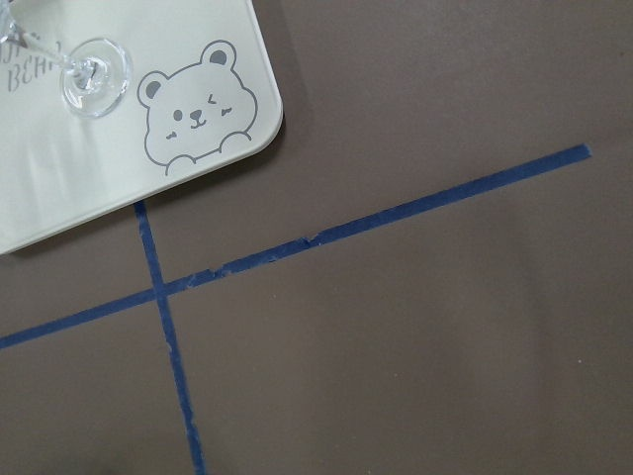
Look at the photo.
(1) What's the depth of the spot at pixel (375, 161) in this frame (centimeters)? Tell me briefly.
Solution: Around 32.8 cm.
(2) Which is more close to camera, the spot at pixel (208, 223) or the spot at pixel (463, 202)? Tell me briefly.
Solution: The spot at pixel (463, 202) is closer to the camera.
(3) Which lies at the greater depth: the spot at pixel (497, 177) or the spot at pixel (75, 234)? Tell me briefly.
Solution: The spot at pixel (75, 234) is further.
